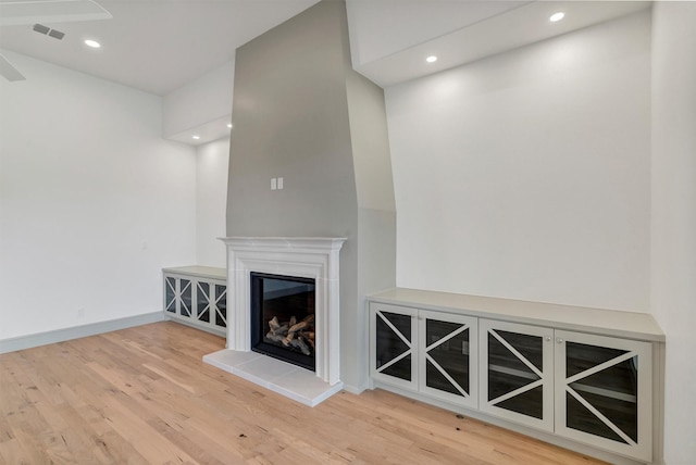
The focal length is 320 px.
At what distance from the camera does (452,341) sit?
7.97 feet

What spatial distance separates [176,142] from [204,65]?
5.21 feet

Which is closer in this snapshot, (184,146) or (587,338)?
(587,338)

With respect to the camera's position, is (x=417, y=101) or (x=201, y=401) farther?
(x=417, y=101)

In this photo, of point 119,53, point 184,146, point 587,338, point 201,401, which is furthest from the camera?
point 184,146

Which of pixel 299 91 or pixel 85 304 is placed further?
pixel 85 304

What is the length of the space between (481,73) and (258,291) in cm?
305

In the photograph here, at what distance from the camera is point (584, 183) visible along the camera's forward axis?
238cm

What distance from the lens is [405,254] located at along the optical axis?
10.6 feet

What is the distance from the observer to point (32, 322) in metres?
3.86

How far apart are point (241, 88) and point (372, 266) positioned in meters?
2.51

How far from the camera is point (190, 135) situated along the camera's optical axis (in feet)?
16.0

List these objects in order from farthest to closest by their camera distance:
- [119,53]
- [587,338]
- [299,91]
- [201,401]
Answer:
[119,53] > [299,91] > [201,401] > [587,338]

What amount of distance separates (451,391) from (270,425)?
135 centimetres

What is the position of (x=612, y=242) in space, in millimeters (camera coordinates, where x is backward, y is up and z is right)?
(-2287, -73, 1867)

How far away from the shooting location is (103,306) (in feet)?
14.5

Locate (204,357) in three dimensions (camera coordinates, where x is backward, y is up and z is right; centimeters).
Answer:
(-340, -132, -150)

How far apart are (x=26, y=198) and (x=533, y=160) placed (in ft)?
17.7

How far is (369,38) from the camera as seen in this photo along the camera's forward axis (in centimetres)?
278

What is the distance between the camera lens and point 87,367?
3.26 m

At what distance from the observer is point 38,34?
3.39 m

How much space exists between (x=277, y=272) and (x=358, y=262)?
958mm

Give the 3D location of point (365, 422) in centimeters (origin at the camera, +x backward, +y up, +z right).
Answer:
(-236, -138, 13)
